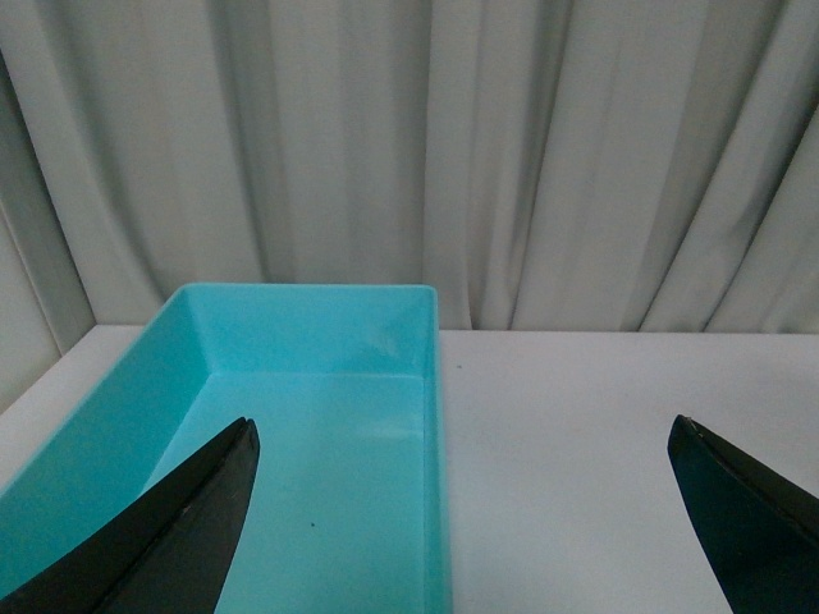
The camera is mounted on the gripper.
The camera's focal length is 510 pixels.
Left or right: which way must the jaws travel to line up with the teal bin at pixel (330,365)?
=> Confirmed: left.
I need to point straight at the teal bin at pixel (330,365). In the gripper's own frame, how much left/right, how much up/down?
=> Move 8.8cm to the left and 23.8cm down.
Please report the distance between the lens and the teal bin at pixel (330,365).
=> 52.5cm, roughly.
